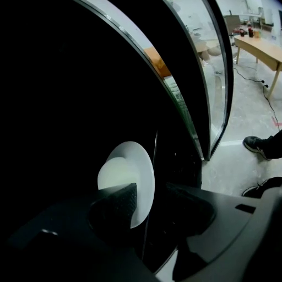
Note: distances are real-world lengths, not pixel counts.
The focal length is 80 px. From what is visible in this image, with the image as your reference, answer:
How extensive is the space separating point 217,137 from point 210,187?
0.416m

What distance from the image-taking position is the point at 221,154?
0.487m

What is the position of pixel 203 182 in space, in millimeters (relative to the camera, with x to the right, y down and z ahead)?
(487, 330, 511)

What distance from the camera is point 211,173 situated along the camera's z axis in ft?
1.615

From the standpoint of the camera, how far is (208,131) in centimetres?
19.6

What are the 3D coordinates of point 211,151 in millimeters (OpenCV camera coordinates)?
(567, 83, 531)

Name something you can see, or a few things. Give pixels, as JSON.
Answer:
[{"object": "plate", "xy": [122, 171]}]

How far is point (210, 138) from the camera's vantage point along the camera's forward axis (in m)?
0.229

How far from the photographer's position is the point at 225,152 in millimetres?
470

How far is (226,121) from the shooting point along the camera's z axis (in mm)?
469

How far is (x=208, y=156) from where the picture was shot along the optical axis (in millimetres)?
429

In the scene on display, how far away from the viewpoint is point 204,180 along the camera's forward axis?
1.671 feet
